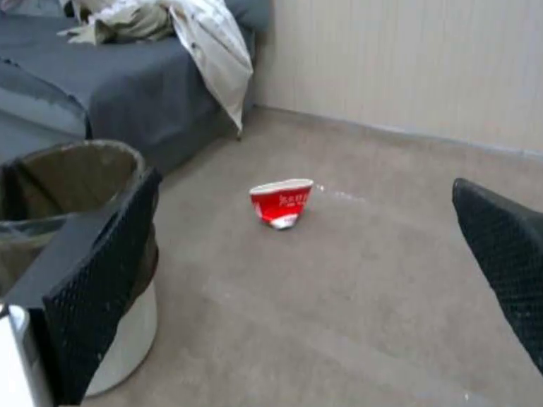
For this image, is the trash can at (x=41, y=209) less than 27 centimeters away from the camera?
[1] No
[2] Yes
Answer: 1
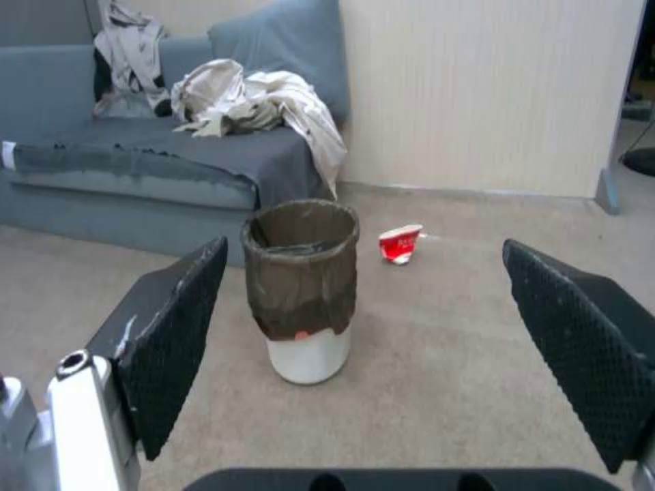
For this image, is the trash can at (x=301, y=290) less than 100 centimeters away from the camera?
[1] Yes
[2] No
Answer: 1
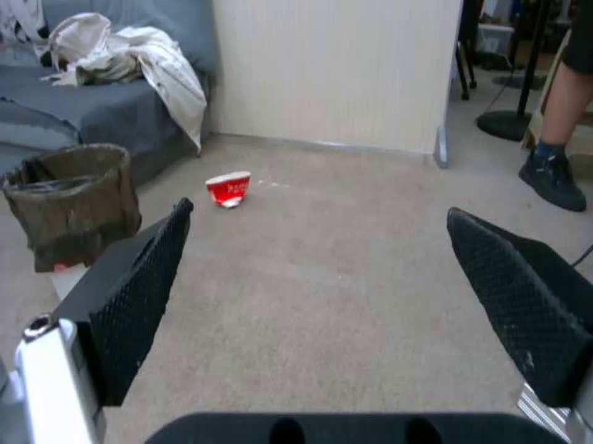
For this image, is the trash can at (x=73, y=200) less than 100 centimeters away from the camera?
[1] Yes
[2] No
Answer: 1
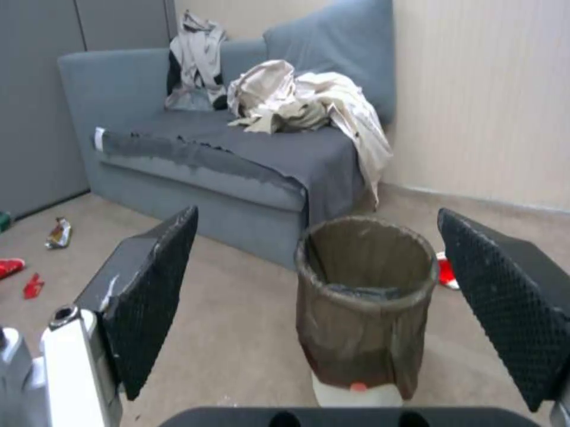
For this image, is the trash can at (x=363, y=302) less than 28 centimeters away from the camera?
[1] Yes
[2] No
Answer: 2
